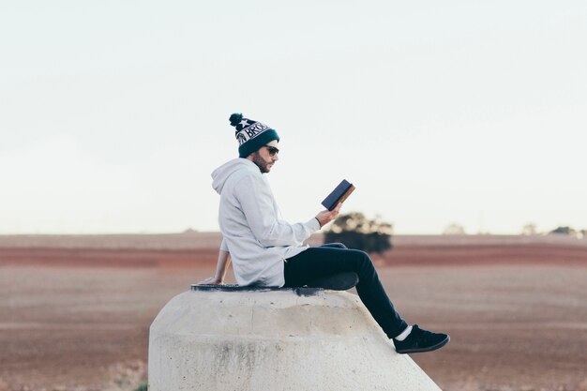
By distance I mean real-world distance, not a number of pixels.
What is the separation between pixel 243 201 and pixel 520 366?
17.0 metres

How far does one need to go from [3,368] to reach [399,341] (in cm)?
1625

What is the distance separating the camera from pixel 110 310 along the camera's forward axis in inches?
1465

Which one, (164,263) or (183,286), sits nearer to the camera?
(183,286)

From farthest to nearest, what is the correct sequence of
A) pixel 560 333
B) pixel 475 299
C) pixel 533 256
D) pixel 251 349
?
1. pixel 533 256
2. pixel 475 299
3. pixel 560 333
4. pixel 251 349

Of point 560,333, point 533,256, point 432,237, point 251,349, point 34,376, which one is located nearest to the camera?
point 251,349

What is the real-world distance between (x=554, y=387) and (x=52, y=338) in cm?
1467

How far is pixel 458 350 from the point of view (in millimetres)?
25375

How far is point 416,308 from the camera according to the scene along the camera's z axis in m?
37.2

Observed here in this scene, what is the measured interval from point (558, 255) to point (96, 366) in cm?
3158

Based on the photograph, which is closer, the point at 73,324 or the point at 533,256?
the point at 73,324

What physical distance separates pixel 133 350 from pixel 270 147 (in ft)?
62.8

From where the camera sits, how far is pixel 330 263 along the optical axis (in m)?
7.43

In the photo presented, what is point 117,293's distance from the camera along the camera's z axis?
1663 inches

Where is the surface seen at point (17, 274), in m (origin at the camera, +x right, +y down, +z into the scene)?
(-12.34, 3.52, 46.41)

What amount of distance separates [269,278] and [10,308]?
31.7 m

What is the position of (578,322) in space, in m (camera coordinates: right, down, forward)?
(9.39, 4.18, 34.28)

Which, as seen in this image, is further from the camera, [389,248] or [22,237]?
[22,237]

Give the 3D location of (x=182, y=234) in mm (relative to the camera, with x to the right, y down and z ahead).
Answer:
(-6517, 2310, 60906)

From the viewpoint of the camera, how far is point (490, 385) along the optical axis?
1869cm

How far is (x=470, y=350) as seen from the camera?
83.5 ft

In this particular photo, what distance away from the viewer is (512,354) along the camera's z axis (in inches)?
985

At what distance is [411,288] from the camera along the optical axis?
1702 inches
